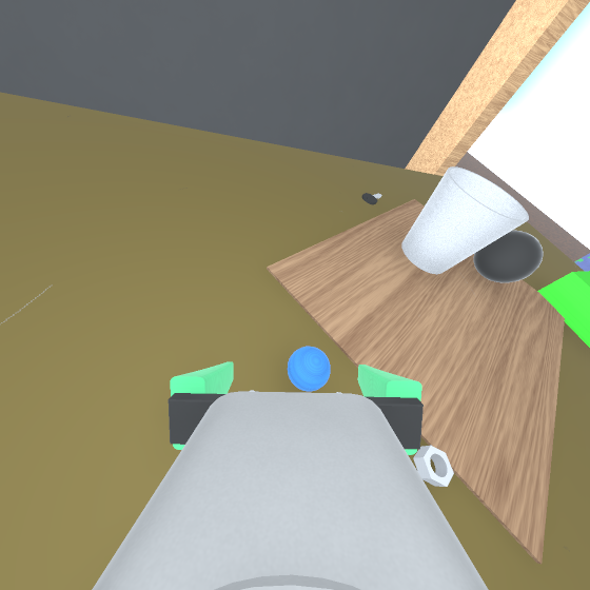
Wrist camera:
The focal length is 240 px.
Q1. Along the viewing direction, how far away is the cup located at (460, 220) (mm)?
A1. 235 millimeters

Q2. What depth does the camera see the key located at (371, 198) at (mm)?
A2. 365 millimeters

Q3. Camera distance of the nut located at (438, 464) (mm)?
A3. 162 millimeters

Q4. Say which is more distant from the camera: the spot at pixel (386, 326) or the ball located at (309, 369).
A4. The spot at pixel (386, 326)

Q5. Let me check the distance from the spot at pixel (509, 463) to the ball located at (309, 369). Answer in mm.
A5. 174 millimeters

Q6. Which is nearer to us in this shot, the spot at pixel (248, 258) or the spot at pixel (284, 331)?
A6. The spot at pixel (284, 331)

